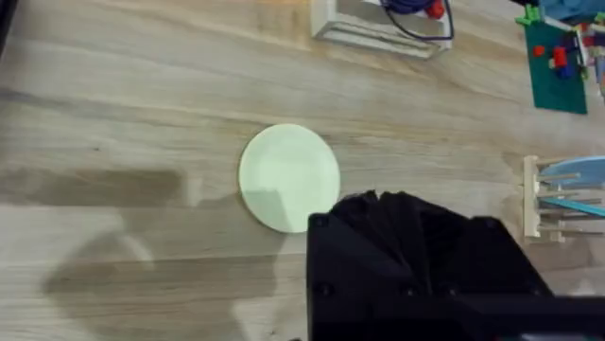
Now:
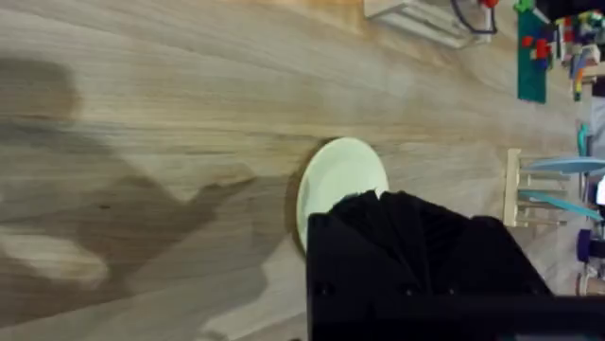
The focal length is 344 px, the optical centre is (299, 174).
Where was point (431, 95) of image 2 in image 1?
[397, 98]
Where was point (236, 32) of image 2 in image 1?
[192, 50]
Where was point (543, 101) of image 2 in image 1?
[582, 112]
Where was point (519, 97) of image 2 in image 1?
[537, 106]
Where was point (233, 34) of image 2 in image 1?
[190, 51]
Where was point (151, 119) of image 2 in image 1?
[126, 102]
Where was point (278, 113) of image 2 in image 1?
[226, 103]
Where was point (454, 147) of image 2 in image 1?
[433, 146]
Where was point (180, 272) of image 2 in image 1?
[138, 201]
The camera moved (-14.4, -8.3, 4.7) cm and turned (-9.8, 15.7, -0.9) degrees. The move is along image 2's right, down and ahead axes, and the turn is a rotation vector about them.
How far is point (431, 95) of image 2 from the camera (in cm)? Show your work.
Same point in image 1: (397, 98)
Lens distortion: small
Without the rotation = (397, 98) rotated by (9.8, -15.7, 0.9) degrees = (304, 38)
Disparity in x = 304 - 431 = -127 px
Pixels from centre = 304 - 299 = 5 px
Depth = (focal length * move right - pixels from centre * move ahead) / disparity = (344 * (-14.4) - 5 * 4.7) / (-127) = (-4953.6 - 23.5) / (-127) = -4977.1 / (-127) = 39.2 cm
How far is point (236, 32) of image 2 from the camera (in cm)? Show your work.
Same point in image 1: (192, 50)
Lens distortion: small
Without the rotation = (192, 50) rotated by (9.8, -15.7, 0.9) degrees = (62, -50)
Disparity in x = 62 - 236 = -174 px
Pixels from centre = 62 - 299 = -237 px
Depth = (focal length * move right - pixels from centre * move ahead) / disparity = (344 * (-14.4) - (-237) * 4.7) / (-174) = (-4953.6 - (-1113.9)) / (-174) = -3839.7 / (-174) = 22.1 cm
